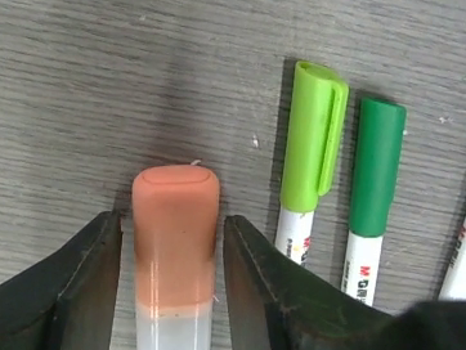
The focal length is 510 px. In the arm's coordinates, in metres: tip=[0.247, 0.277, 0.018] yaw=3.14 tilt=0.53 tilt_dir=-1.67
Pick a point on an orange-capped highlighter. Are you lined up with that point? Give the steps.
Orange-capped highlighter: pixel (175, 200)
Spot straight below the gripper: (171, 224)
Error right in the picture ~ 0.001 m
Error up in the picture ~ 0.013 m
Picture right, in the arm's axes = (cos(yaw), sin(yaw)) = (cos(3.14), sin(3.14)) = (-1.000, 0.002)
Picture up, in the arm's axes = (-sin(yaw), cos(yaw)) = (-0.002, -1.000)
Move = error right * picture right + error up * picture up = 0.001 * (-1.000, 0.002) + 0.013 * (-0.002, -1.000) = (-0.001, -0.013) m
Target = tip + move = (0.247, 0.277) + (-0.001, -0.013) = (0.246, 0.264) m
Length of the move = sqrt((-0.001)**2 + (-0.013)**2) = 0.013 m
Lined up (within 0.02 m)? 0.013 < 0.02, so yes
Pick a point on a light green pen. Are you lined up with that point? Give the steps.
Light green pen: pixel (321, 93)
Spot straight below the gripper: (171, 224)
Error right in the picture ~ 0.040 m
Error up in the picture ~ 0.040 m
Picture right, in the arm's axes = (cos(yaw), sin(yaw)) = (cos(3.14), sin(3.14)) = (-1.000, 0.002)
Picture up, in the arm's axes = (-sin(yaw), cos(yaw)) = (-0.002, -1.000)
Move = error right * picture right + error up * picture up = 0.040 * (-1.000, 0.002) + 0.040 * (-0.002, -1.000) = (-0.040, -0.040) m
Target = tip + move = (0.247, 0.277) + (-0.040, -0.040) = (0.207, 0.237) m
Length of the move = sqrt((-0.040)**2 + (-0.040)**2) = 0.057 m
Lined up (within 0.02 m)? 0.057 >= 0.02, so no
